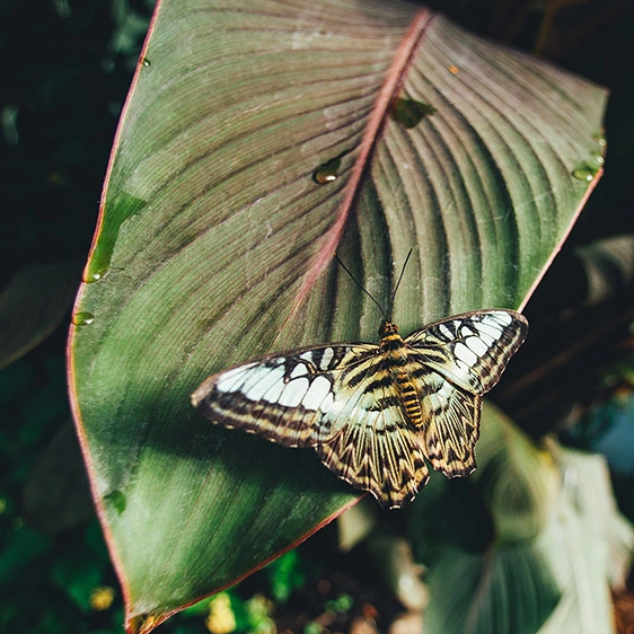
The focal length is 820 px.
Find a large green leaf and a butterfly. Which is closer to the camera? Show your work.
Large green leaf: pixel (587, 610), depth ~ 49.3 cm
Butterfly: pixel (375, 401), depth ~ 23.8 cm
Compare the depths: 23.8 < 49.3
Closer: butterfly
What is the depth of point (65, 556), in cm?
44.1
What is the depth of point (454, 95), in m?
0.257
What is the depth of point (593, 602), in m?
0.497
